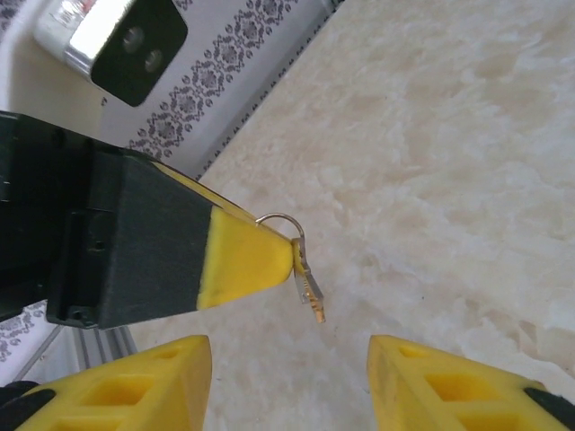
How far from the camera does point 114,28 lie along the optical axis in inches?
4.56

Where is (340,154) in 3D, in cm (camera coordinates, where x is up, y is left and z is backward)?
(7.8, -6.3, -42.8)

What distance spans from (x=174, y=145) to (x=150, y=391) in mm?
626

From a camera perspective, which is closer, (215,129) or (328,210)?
(328,210)

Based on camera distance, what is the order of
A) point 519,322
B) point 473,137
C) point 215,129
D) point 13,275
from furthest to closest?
point 215,129 > point 473,137 > point 519,322 > point 13,275

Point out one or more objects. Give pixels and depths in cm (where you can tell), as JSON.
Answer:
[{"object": "key", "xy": [310, 289], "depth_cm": 13.5}, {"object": "thin wire ring", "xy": [280, 220]}]

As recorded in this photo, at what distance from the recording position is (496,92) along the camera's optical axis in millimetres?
342

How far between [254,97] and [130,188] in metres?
0.625

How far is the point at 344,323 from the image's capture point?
1.019ft

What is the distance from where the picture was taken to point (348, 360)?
0.956 feet

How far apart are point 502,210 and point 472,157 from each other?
6.4cm

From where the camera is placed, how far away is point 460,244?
0.940 feet

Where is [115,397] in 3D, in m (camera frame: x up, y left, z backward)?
(-0.036, 0.035, -0.071)

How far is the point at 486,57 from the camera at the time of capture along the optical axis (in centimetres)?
37.1

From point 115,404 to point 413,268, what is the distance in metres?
0.269

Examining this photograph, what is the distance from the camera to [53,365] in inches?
22.46

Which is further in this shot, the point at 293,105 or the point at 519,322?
the point at 293,105

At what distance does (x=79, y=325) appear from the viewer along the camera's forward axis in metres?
0.121
